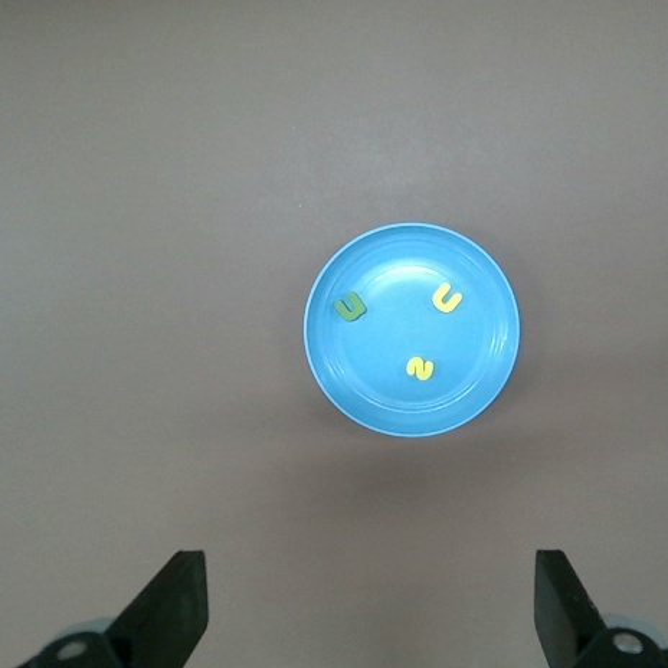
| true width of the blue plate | 19.6 centimeters |
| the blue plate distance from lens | 52.7 centimeters |
